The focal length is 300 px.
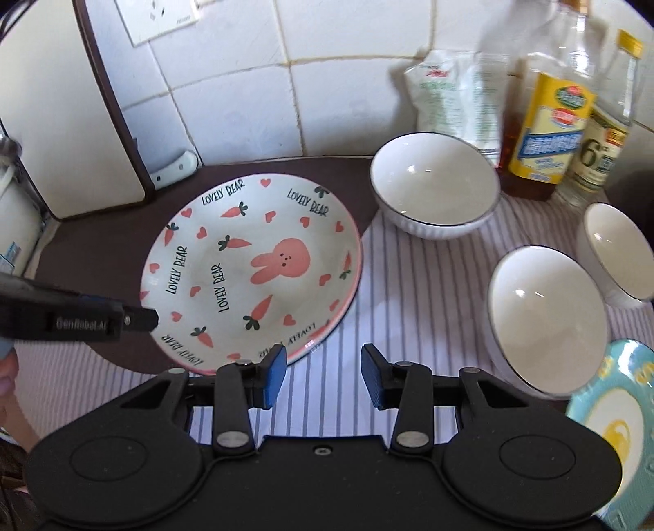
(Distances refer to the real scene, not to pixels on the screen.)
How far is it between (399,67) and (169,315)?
338mm

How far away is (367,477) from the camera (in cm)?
4.7

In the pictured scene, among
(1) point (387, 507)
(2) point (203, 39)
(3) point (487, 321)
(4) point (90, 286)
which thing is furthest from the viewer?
(4) point (90, 286)

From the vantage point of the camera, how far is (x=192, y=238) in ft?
0.938

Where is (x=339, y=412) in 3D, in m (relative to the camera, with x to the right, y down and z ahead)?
(0.014, 0.099, 0.214)

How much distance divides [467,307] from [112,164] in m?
0.448

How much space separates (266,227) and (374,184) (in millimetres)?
111

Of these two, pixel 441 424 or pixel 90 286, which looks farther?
pixel 90 286

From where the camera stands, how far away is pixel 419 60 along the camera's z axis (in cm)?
24.1

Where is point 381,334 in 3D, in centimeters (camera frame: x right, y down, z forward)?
(5.0, 4.2, 24.1)

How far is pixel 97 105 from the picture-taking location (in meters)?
0.238

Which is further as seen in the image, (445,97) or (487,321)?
(445,97)

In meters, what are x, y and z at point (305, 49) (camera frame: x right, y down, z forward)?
(-0.015, -0.242, 0.244)

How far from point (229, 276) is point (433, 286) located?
0.183m

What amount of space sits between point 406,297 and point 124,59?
42.0cm

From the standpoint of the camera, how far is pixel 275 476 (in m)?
0.047

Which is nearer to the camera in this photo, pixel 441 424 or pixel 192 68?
pixel 441 424

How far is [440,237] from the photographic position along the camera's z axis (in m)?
0.237

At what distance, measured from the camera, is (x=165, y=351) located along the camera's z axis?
0.208 meters

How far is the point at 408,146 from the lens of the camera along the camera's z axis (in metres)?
0.271

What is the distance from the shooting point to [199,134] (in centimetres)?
34.3

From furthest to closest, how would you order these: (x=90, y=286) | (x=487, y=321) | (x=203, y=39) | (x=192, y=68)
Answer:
(x=90, y=286)
(x=192, y=68)
(x=203, y=39)
(x=487, y=321)

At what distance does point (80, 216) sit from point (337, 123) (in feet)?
1.447
